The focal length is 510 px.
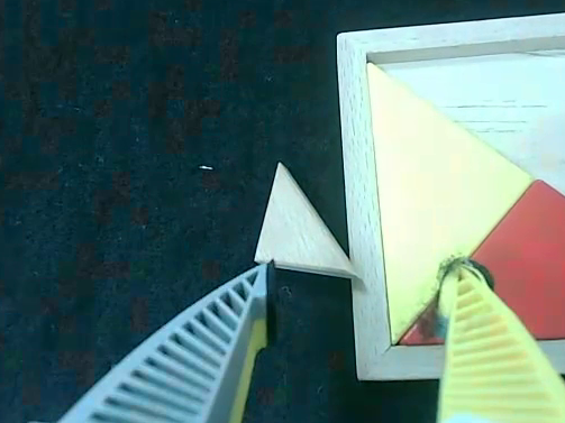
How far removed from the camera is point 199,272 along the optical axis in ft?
0.548

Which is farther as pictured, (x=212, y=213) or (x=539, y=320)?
(x=212, y=213)

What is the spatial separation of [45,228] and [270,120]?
0.086 metres

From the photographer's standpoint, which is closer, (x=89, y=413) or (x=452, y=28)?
(x=89, y=413)

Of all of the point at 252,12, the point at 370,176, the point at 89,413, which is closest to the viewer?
the point at 89,413

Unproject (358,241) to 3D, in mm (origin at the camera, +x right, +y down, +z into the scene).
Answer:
(24, 10, 160)

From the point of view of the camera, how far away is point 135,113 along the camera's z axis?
19.0 cm

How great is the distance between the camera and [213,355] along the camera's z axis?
97 mm

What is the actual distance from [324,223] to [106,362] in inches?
3.16

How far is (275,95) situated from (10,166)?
10.0cm

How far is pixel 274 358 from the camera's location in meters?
0.155

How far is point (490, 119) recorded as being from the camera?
0.170m

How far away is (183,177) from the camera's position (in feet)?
0.587

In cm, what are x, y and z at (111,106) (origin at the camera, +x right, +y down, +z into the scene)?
(-6.4, -3.9, 19.2)

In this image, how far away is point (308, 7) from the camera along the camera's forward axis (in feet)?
0.642

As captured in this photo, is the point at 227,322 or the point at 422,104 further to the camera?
the point at 422,104

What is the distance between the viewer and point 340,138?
0.175 m

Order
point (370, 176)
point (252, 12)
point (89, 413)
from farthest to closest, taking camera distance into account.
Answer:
point (252, 12) > point (370, 176) > point (89, 413)

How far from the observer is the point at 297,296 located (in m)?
0.160

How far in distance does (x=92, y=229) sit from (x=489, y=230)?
130 millimetres

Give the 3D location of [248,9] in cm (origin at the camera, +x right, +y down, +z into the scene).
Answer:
(-1.3, -7.9, 19.9)

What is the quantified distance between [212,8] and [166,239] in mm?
95

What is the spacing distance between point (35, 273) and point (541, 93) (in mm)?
180
